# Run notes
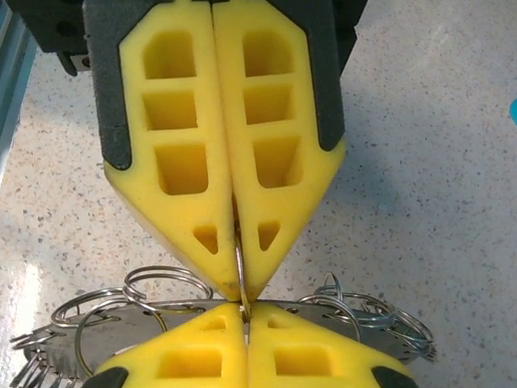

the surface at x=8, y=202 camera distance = 26 centimetres
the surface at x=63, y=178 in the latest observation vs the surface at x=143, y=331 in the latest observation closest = the surface at x=143, y=331 in the latest observation
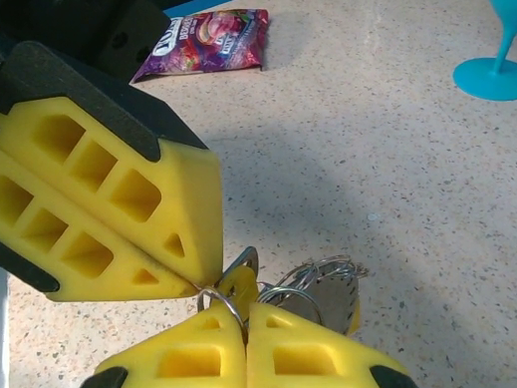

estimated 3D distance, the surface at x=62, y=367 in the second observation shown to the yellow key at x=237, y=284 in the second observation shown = 21 centimetres
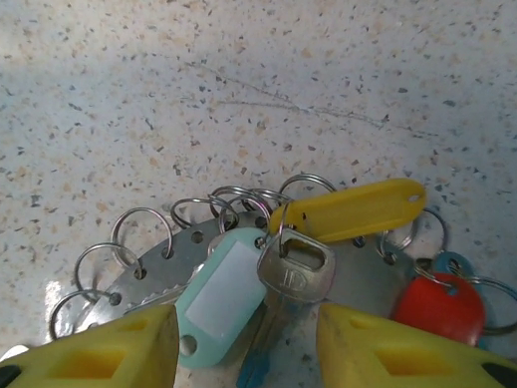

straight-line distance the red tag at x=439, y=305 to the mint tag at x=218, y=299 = 7 centimetres
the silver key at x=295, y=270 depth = 13 centimetres
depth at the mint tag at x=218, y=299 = 13 centimetres
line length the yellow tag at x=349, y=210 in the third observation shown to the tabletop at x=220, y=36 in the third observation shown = 10 centimetres
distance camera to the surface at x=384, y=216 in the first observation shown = 30 centimetres
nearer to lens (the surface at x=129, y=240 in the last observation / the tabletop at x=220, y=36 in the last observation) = the surface at x=129, y=240 in the last observation
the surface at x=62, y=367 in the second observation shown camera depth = 26 centimetres
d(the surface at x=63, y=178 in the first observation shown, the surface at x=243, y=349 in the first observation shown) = 26 centimetres
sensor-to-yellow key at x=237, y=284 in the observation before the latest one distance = 11 centimetres
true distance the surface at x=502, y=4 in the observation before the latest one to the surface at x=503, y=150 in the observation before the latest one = 12 centimetres
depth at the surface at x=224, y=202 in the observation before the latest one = 33 centimetres
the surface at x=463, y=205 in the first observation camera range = 32 centimetres
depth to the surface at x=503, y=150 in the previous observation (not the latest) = 34 centimetres
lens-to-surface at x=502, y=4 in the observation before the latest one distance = 33 centimetres
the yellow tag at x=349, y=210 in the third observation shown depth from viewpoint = 12 centimetres
